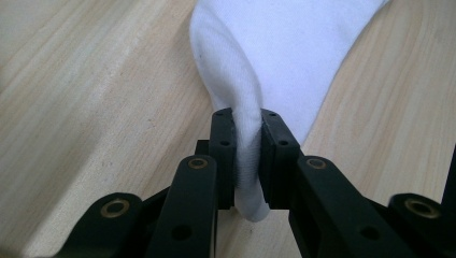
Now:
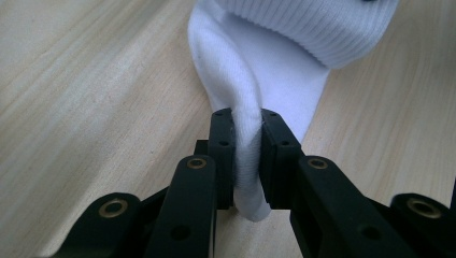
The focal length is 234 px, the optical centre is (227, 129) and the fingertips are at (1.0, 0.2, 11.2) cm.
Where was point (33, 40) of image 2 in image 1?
[31, 15]
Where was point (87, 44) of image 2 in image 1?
[83, 18]
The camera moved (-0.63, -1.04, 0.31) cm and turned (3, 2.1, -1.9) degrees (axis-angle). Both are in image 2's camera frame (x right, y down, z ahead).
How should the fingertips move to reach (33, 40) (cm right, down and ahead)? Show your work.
Same point in image 1: (31, 15)
Lens distortion: small
Corrected for the turn = (31, 15) rotated by (-3, -2.1, 1.9) degrees = (25, 20)
Disparity in y = 20 - 40 = -20 px
Pixels from centre = 20 - 129 = -109 px
Depth = (focal length * move down - pixels from centre * move ahead) / disparity = (234 * (-1.04) - (-109) * 0.31) / (-20) = (-243.36 - (-33.79)) / (-20) = -209.57 / (-20) = 10.5 cm
Right of the camera = (x - centre x) * depth / focal length = (33 - 227) * 10.5 / 234 = -8.7 cm
Down from the camera = (y - centre y) * depth / focal length = (40 - 129) * 10.5 / 234 = -4.0 cm
Offset = (right, down, depth) - fingertips = (-8.7, -4.0, 10.5) - (1.0, 0.2, 11.2) = (-9.7, -4.2, -0.7) cm
Would the fingertips close on that exact spot? no
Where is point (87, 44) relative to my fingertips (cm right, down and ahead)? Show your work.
Same point in image 1: (83, 18)
Lens distortion: small
Corrected for the turn = (83, 18) rotated by (-3, -2.1, 1.9) degrees = (78, 26)
Disparity in y = 26 - 44 = -18 px
Pixels from centre = 26 - 129 = -103 px
Depth = (focal length * move down - pixels from centre * move ahead) / disparity = (234 * (-1.04) - (-103) * 0.31) / (-18) = (-243.36 - (-31.93)) / (-18) = -211.43 / (-18) = 11.7 cm
Right of the camera = (x - centre x) * depth / focal length = (87 - 227) * 11.7 / 234 = -7.0 cm
Down from the camera = (y - centre y) * depth / focal length = (44 - 129) * 11.7 / 234 = -4.2 cm
Offset = (right, down, depth) - fingertips = (-7.0, -4.2, 11.7) - (1.0, 0.2, 11.2) = (-8.0, -4.4, 0.5) cm
Would the fingertips close on that exact spot? no
